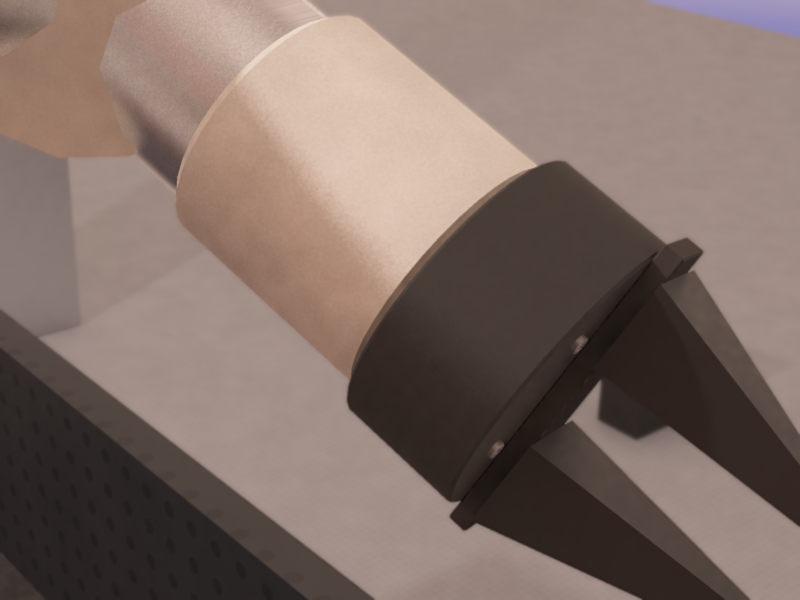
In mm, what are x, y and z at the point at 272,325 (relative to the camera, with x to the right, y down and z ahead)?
(-228, 46, 2459)

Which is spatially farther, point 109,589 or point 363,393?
point 109,589

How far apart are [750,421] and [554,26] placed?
444.9 centimetres

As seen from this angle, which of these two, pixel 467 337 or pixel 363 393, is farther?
pixel 363 393

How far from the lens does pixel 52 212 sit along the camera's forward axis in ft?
7.629

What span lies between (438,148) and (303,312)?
0.053m

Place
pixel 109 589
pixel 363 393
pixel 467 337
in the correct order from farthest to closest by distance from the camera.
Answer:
pixel 109 589, pixel 363 393, pixel 467 337

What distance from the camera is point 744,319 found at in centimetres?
253.0

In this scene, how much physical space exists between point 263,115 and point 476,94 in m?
3.573

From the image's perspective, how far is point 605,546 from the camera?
1.097ft

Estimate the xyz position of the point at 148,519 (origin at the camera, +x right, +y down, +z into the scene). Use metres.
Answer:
(-0.111, 0.097, 0.609)

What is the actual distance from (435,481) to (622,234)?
0.074m

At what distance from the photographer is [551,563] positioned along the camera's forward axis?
5.958 ft

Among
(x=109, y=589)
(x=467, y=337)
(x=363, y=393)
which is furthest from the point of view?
(x=109, y=589)

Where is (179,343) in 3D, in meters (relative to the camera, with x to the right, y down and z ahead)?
(-0.382, 0.075, 2.384)

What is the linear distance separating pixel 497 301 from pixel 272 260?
2.43 inches

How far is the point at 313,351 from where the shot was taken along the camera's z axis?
7.770ft

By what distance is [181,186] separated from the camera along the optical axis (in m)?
0.348

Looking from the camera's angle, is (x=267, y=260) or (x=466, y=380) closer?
(x=466, y=380)

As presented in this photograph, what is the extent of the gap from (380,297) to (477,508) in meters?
0.064

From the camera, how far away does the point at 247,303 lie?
2.542 m

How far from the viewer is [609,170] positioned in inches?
129.29

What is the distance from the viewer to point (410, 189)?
12.76 inches
